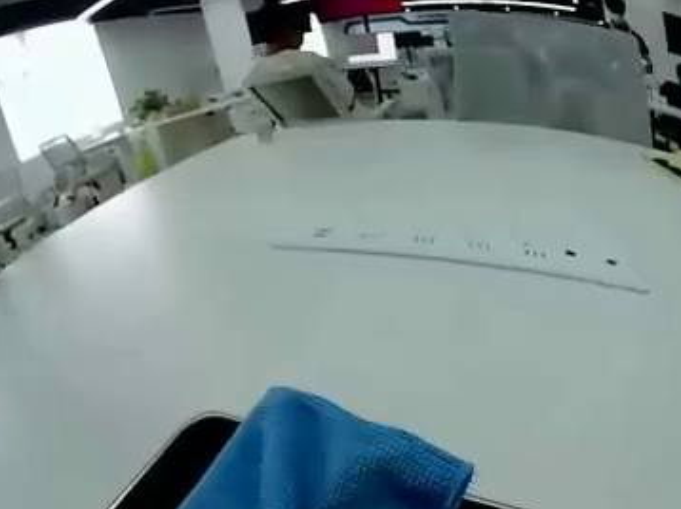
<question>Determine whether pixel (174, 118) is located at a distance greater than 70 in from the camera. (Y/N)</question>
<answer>Y</answer>
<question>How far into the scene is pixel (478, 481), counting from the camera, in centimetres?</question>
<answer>12.6 cm</answer>
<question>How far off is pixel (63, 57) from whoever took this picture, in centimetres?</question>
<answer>370.5 cm</answer>
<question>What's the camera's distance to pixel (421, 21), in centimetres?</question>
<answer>557.5 cm</answer>
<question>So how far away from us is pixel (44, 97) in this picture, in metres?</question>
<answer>3.557 m</answer>
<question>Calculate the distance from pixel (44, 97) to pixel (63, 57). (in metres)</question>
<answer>0.629 m</answer>
